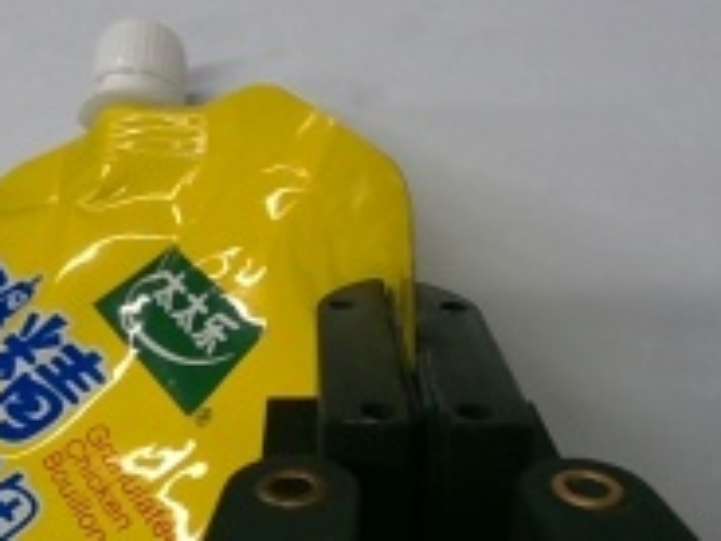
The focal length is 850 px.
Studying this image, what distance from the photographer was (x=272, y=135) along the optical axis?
0.16 meters

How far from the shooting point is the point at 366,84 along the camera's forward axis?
176 millimetres

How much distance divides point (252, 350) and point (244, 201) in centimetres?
3.8

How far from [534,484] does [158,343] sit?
0.09 metres

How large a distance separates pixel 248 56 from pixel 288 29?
11 mm

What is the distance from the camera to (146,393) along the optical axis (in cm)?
13.8

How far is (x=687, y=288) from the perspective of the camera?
0.412ft

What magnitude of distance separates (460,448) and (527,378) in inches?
2.08

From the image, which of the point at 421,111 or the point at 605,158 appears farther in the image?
the point at 421,111

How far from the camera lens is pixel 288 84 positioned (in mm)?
185

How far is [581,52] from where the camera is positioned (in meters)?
0.16

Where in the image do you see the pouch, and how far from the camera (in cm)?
[76, 397], 14.1 cm

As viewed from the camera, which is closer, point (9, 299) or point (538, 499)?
point (538, 499)

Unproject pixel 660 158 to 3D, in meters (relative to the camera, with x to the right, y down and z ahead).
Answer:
(0.048, -0.018, 0.140)

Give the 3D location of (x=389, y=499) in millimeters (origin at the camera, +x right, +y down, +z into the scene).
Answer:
(3, 22, 79)

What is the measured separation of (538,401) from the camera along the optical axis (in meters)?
0.12

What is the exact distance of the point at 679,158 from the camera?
13.8cm

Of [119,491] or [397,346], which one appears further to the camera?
[119,491]
